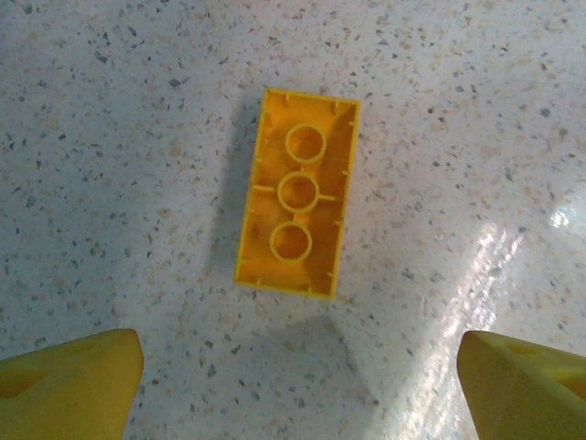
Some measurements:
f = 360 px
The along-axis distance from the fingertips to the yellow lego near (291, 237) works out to 3.5 cm.
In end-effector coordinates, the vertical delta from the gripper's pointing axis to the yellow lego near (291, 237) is 1.4 cm up.
